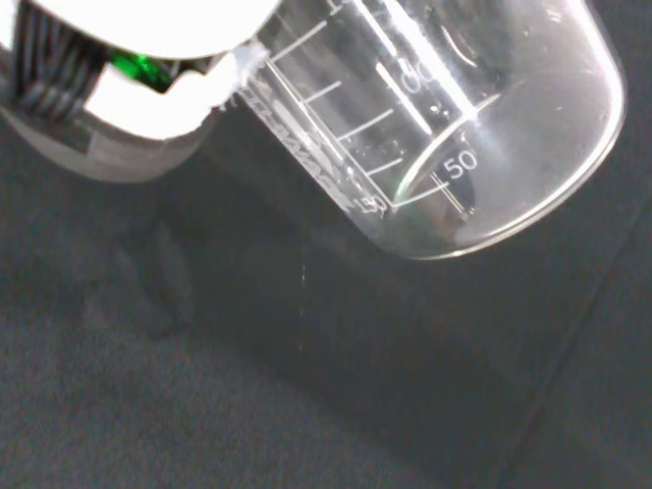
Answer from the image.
A string stretched from pixel x=523, y=375 to pixel x=351, y=329 would measure 11 cm.
The distance from the camera to pixel x=523, y=375 is 33 cm.
The distance from the camera to pixel x=403, y=329 is 30 cm.
Pixel x=351, y=329 sits 29 cm from the camera.
From the lens, pixel x=363, y=468 is about 29 cm away.
Measured from the camera, pixel x=268, y=140 is 27 cm away.
The camera sees pixel x=213, y=184 at a depth of 26 cm.
